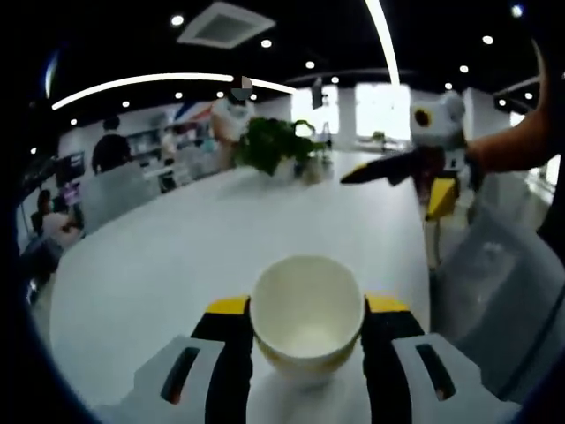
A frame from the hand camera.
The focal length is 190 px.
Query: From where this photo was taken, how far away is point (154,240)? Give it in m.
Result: 0.413 metres
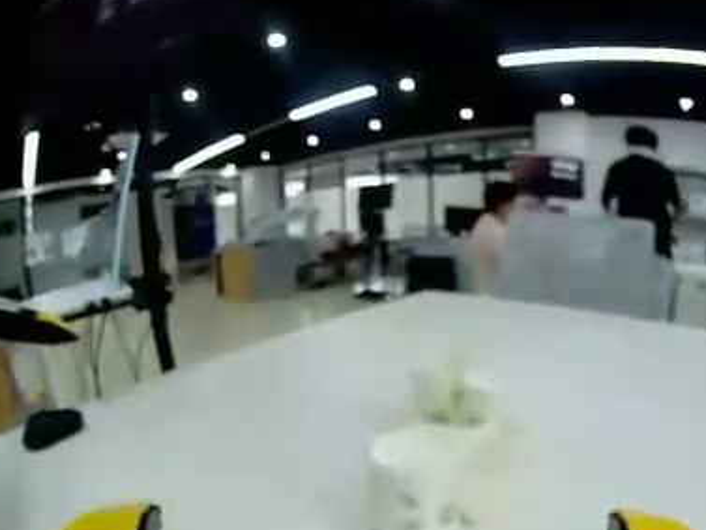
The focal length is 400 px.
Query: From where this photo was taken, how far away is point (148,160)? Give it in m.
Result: 0.690 metres
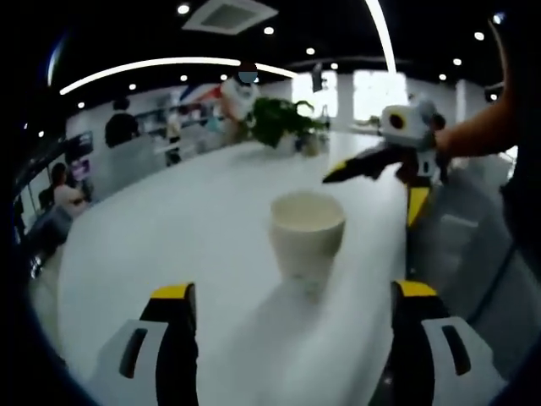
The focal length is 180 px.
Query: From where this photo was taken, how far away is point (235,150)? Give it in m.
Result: 1.136 metres
